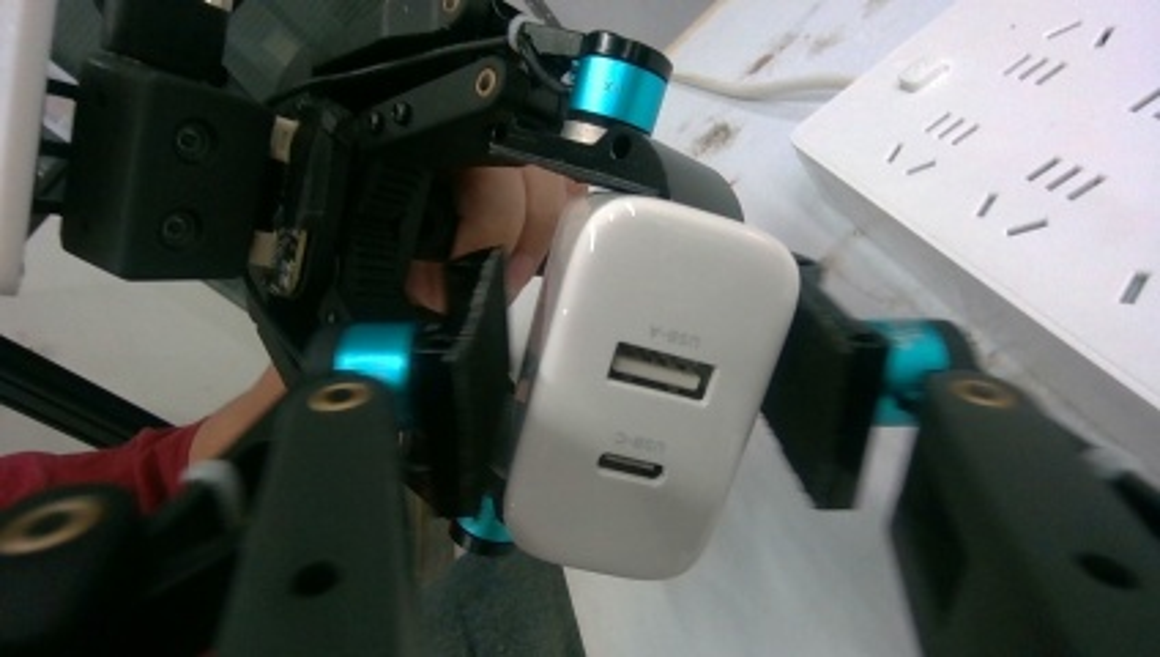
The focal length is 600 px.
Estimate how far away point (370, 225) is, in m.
0.151
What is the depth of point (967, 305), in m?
0.161
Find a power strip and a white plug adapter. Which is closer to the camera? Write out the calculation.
Power strip: pixel (983, 143), depth: about 16.4 cm
White plug adapter: pixel (666, 307), depth: about 8.8 cm
Comparison: 8.8 < 16.4
Closer to the camera: white plug adapter
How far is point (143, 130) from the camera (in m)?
0.130
